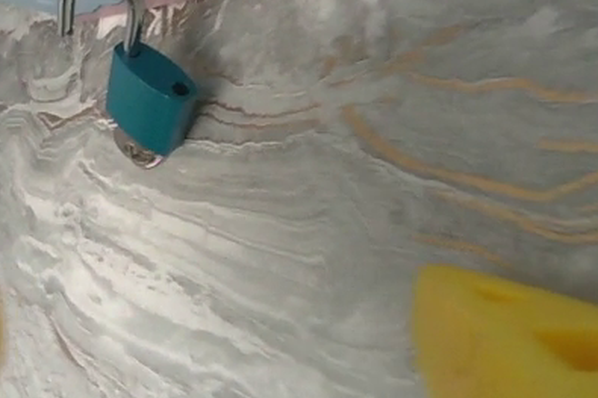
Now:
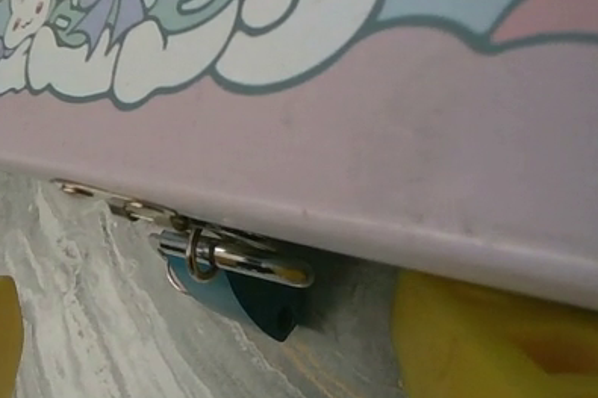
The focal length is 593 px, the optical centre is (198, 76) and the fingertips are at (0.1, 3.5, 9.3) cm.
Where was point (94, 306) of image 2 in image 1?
[102, 230]
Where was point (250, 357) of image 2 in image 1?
[224, 153]
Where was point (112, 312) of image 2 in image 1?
[117, 221]
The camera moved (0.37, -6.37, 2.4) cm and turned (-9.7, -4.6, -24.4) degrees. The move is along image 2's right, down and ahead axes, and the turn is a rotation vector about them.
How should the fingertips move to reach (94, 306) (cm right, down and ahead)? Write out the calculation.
In image 1: (102, 230)
Lens distortion: small
Without the rotation = (102, 230) rotated by (9.7, 4.6, 24.4) degrees = (118, 87)
Disparity in y = 87 - 306 = -219 px
Pixels from centre = 87 - 76 = 11 px
Depth = (focal length × move down - pixels from centre × move ahead) / disparity = (593 × (-6.37) - 11 × 2.4) / (-219) = (-3777.41 - 26.4) / (-219) = -3803.81 / (-219) = 17.4 cm
Right of the camera = (x - centre x) × depth / focal length = (94 - 198) × 17.4 / 593 = -3.1 cm
Down from the camera = (y - centre y) × depth / focal length = (306 - 76) × 17.4 / 593 = 6.7 cm
Offset = (right, down, depth) - fingertips = (-3.1, 6.7, 17.4) - (0.1, 3.5, 9.3) = (-3.2, 3.2, 8.1) cm
Would closing now pinch that exact spot? no
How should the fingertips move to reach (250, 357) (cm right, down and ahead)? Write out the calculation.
In image 1: (224, 153)
Lens distortion: small
Without the rotation = (224, 153) rotated by (9.7, 4.6, 24.4) degrees = (257, 69)
Disparity in y = 69 - 357 = -288 px
Pixels from centre = 69 - 76 = -7 px
Depth = (focal length × move down - pixels from centre × move ahead) / disparity = (593 × (-6.37) - (-7) × 2.4) / (-288) = (-3777.41 - (-16.8)) / (-288) = -3760.61 / (-288) = 13.1 cm
Right of the camera = (x - centre x) × depth / focal length = (250 - 198) × 13.1 / 593 = 1.1 cm
Down from the camera = (y - centre y) × depth / focal length = (357 - 76) × 13.1 / 593 = 6.2 cm
Offset = (right, down, depth) - fingertips = (1.1, 6.2, 13.1) - (0.1, 3.5, 9.3) = (1.0, 2.7, 3.8) cm
Would closing now pinch that exact spot? no
